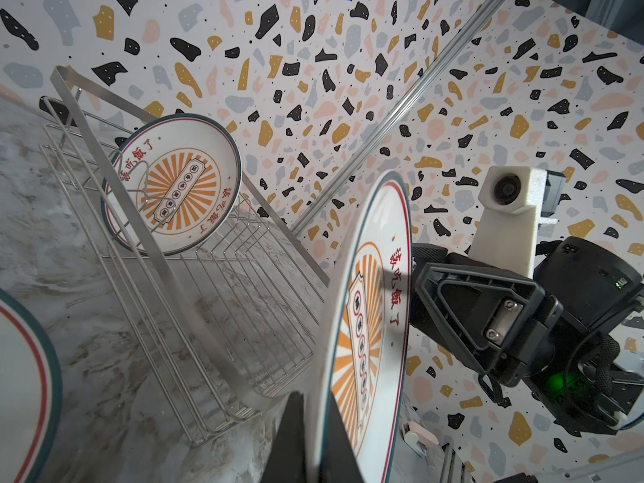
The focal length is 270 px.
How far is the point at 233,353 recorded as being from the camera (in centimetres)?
34.1

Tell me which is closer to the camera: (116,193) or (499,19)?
(116,193)

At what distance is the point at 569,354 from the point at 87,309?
444 mm

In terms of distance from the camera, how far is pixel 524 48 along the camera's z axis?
2.656ft

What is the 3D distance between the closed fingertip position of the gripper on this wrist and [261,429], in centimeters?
25.8

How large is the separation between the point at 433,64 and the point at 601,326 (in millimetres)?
871

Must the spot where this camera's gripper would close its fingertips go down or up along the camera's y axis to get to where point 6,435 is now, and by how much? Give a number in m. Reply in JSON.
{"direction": "down", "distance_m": 0.045}

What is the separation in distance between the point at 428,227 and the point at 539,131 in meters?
0.358

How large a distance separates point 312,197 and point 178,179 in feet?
2.118

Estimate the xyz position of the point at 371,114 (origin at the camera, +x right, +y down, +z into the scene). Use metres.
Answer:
(0.151, -0.367, 0.865)

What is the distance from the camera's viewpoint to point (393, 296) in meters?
0.205

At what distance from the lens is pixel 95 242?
30.1 cm

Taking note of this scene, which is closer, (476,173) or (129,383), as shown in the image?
(129,383)

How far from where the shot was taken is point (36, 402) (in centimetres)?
15.1

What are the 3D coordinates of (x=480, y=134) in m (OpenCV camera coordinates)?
(0.456, -0.286, 0.820)

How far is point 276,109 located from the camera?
662mm

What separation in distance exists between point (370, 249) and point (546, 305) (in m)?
0.131

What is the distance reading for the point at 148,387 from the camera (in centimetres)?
23.7

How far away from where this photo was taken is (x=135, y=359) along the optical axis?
244 mm

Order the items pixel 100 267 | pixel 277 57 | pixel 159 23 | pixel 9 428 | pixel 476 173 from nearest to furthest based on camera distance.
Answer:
pixel 9 428, pixel 100 267, pixel 159 23, pixel 277 57, pixel 476 173

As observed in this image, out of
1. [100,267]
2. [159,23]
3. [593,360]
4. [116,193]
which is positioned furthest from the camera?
[159,23]

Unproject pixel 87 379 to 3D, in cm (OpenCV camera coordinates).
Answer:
(-19.1, 10.4, 20.5)

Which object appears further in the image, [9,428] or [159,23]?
[159,23]

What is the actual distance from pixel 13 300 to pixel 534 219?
0.368 m

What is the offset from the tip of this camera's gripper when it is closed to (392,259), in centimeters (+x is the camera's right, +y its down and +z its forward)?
(5.4, -4.3, 9.9)

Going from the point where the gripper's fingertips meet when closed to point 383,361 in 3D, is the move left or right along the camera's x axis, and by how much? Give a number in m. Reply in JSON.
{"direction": "right", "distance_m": 0.051}

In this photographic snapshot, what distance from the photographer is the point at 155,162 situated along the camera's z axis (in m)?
0.344
